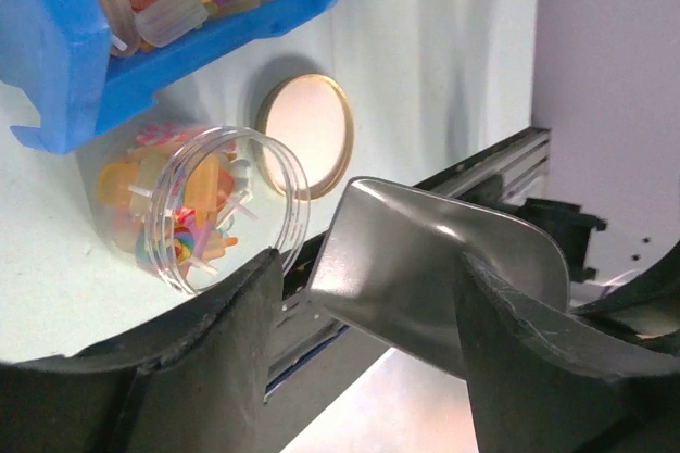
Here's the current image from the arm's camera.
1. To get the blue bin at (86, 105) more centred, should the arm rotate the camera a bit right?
No
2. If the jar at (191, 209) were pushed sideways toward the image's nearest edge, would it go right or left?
Left
